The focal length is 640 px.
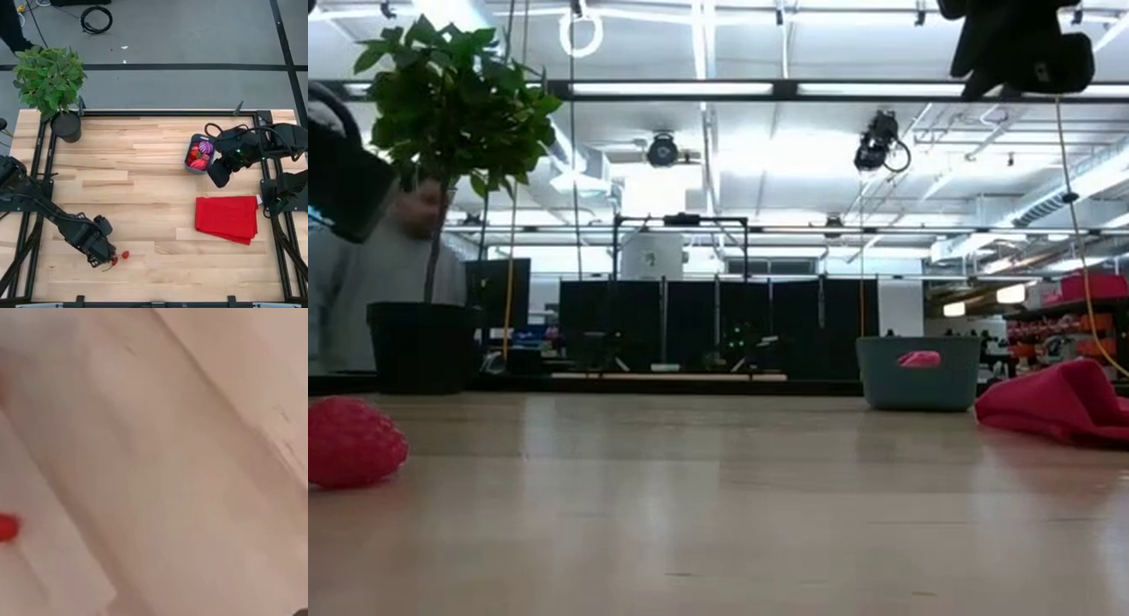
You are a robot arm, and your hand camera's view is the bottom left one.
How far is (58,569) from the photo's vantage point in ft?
1.536

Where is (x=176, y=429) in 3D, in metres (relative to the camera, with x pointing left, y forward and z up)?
(-0.017, 0.433, 0.021)

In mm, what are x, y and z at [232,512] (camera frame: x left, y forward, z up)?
(-48, 396, -31)

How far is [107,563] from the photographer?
444 mm

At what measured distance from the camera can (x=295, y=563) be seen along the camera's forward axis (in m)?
0.364

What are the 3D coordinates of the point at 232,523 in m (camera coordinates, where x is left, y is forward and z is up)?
(-0.048, 0.394, -0.038)

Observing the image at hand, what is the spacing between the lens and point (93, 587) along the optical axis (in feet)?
1.466

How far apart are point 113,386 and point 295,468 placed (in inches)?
6.06

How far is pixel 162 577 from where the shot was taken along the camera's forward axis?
41.6 cm

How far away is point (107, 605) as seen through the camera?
43.7cm

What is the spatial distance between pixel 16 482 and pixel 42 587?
0.081 metres

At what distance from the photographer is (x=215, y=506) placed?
0.404m

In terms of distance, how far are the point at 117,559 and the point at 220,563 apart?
78 mm

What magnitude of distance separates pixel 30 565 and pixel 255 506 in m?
0.180

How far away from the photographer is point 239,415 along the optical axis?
15.98 inches

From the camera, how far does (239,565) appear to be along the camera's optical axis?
15.16 inches
